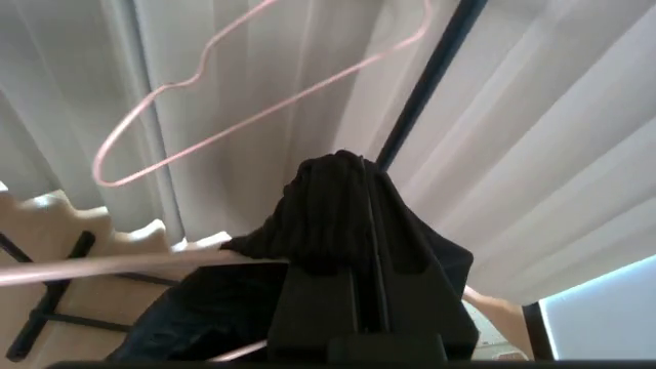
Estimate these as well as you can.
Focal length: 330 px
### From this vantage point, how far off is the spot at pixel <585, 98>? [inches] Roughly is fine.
24 in

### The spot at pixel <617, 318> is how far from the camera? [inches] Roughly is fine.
42 in

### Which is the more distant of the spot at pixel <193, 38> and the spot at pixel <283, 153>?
the spot at pixel <283, 153>

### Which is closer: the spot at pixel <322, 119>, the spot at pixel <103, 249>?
the spot at pixel <322, 119>

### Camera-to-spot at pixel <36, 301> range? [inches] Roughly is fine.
41 in

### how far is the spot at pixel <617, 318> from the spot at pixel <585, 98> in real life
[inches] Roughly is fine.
34 in

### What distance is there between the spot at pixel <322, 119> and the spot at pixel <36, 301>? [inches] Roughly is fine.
43 in

